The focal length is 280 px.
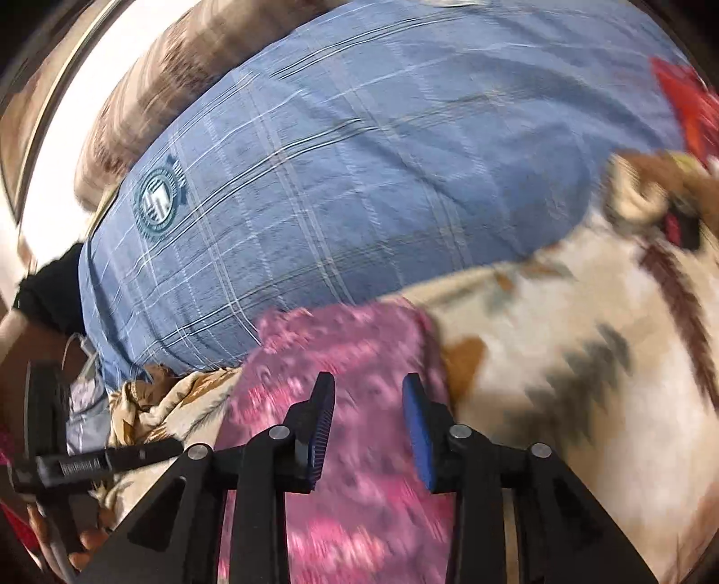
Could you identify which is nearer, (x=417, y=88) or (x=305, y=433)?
(x=305, y=433)

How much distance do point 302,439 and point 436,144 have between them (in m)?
0.298

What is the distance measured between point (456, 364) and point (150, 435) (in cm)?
52.1

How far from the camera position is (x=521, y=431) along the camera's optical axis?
14.1 cm

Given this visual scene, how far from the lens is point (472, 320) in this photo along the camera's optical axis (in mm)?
251

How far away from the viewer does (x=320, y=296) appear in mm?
344

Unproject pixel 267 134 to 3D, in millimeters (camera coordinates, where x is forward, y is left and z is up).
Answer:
(283, 120, 214)

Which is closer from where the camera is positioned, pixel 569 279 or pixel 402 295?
pixel 569 279

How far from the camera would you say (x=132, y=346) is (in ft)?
1.411

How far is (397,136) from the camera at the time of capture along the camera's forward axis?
26.1 cm

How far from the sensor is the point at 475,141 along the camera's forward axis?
247 millimetres

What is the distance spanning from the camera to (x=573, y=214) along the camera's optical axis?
26.0 cm

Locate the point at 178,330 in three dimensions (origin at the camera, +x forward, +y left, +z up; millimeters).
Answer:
(393, 315, -43)

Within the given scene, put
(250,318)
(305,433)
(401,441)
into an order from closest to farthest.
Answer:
(305,433) → (401,441) → (250,318)

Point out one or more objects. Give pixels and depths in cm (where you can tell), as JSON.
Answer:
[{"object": "blanket", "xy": [562, 359], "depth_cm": 16.2}, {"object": "garment", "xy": [360, 359]}]

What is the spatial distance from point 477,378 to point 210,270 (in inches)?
14.17

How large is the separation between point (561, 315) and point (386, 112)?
0.901 feet

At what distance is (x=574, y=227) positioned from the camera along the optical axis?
0.269m
